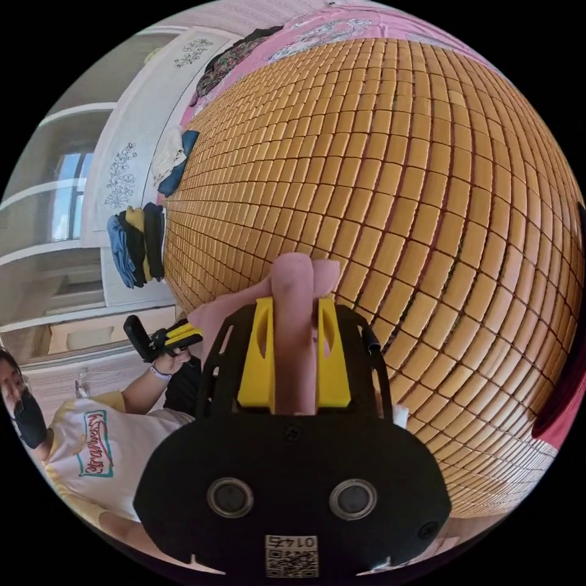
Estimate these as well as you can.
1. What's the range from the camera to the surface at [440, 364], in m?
The camera is 0.120 m from the surface at [440, 364].
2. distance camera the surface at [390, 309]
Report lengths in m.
It's about 0.149 m away.
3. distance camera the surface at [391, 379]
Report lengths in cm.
The depth is 15.1 cm.
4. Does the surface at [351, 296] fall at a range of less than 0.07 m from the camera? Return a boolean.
false
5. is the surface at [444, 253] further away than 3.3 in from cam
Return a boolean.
true
